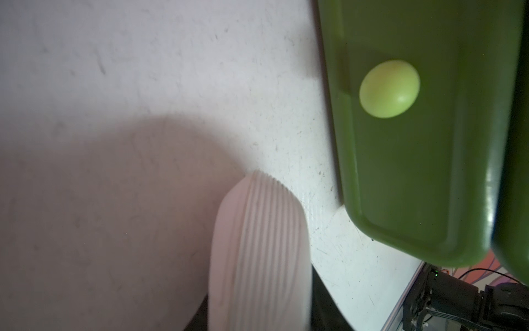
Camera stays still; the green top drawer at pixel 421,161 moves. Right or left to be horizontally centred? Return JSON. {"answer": "left"}
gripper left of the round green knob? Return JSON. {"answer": true}
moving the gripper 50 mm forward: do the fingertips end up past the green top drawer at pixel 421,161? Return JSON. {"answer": true}
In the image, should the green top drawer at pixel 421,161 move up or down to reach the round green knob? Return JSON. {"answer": "up"}
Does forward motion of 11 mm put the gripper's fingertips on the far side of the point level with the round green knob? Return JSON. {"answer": false}
